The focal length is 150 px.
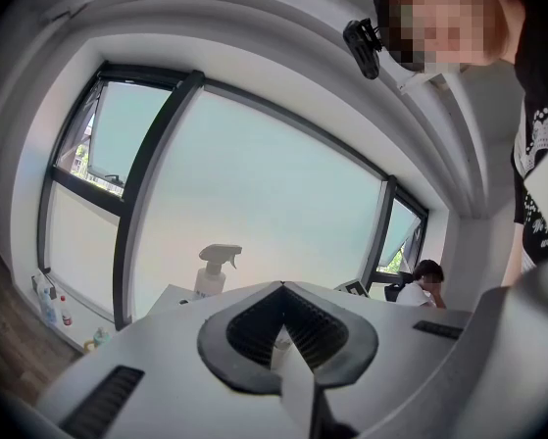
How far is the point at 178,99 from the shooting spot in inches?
23.23

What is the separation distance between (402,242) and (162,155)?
2.307 meters

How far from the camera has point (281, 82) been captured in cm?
57.1

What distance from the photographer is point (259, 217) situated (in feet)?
2.798

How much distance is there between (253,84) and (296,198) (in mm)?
716

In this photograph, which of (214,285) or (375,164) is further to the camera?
(375,164)

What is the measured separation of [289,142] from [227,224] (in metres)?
0.628

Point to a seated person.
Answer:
[424,281]

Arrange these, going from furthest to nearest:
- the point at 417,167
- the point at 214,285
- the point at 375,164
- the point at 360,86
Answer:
the point at 375,164 > the point at 417,167 > the point at 360,86 > the point at 214,285

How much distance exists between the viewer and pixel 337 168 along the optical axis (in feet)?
3.132

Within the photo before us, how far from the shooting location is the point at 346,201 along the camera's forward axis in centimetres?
99.3

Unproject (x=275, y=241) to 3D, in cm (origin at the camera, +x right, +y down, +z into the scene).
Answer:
(1.1, 13.4, 89.0)

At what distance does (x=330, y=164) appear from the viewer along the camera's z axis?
36.95 inches

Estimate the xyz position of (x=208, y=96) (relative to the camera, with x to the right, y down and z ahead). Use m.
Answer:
(-0.421, -0.752, 0.708)

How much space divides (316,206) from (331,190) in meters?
0.167

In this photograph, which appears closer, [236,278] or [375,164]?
[236,278]

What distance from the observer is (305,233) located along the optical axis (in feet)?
3.058

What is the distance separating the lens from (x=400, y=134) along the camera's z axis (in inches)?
26.37
